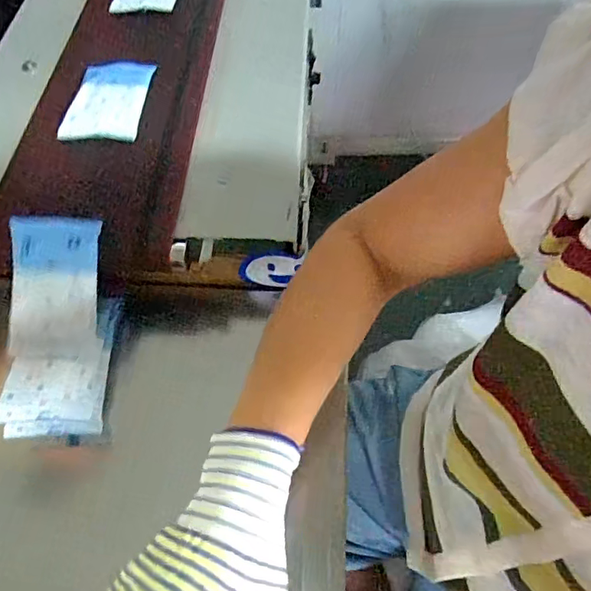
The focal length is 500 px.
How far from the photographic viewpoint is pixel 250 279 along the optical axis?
558 mm

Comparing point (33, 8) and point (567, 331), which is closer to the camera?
point (567, 331)

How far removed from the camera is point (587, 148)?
22.8 centimetres

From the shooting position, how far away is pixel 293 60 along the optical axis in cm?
134.3

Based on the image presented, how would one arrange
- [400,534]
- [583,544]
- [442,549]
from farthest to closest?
[400,534]
[442,549]
[583,544]

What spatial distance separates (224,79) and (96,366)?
43.58 inches

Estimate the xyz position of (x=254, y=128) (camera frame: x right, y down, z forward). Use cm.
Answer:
(-12.9, -52.5, 158.7)

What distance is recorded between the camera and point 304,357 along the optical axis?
36.3 cm

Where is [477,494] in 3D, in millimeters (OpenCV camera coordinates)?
(149, 164, 414)

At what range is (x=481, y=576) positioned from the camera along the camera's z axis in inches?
16.70

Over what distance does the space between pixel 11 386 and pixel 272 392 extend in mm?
271

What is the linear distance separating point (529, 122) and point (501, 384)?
0.16m

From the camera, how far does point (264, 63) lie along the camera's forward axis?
134.0 cm

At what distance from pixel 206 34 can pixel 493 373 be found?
756 millimetres

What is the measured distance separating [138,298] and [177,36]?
43.0cm

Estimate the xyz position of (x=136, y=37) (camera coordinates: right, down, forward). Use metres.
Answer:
(-0.237, -0.385, 0.750)

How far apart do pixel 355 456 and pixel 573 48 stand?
43.8cm

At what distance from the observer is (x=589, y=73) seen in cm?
22.2

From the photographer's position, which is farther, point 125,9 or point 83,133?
point 125,9

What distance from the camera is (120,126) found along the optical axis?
56.6cm

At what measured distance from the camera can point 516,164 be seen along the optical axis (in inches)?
10.11

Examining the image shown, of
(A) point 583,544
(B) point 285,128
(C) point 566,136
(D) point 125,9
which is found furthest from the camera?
(B) point 285,128

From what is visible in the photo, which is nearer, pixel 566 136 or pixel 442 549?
pixel 566 136
